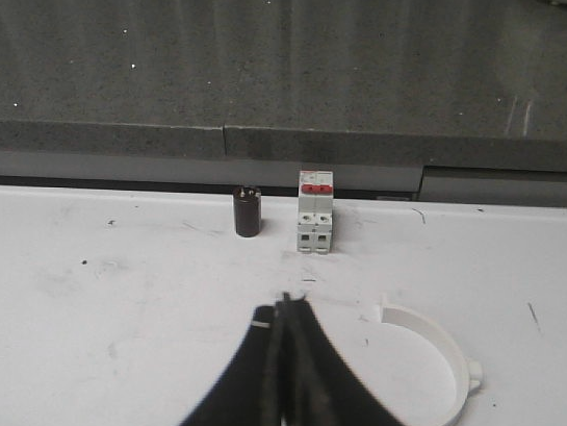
What depth does the camera see the surface at (308, 352) at?
Answer:
4 inches.
What depth does the camera see the surface at (396, 397) at?
Answer:
17 inches.
What depth does the camera see the surface at (398, 404) at?
Answer:
16 inches.
What depth does the camera see the surface at (208, 52) at?
Answer:
28 inches.
